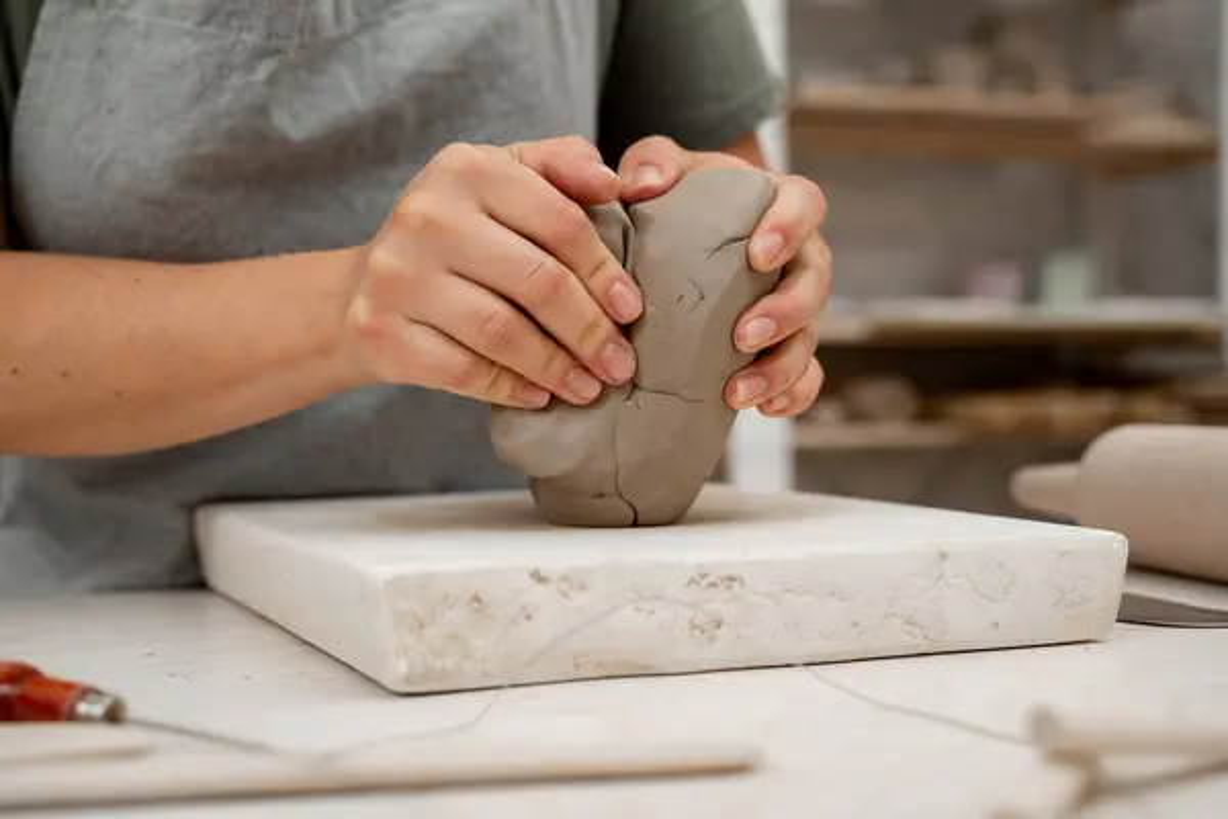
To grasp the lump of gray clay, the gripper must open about 0.088 meters.
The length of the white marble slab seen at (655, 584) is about 0.307 meters.
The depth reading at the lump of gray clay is 0.796 meters.
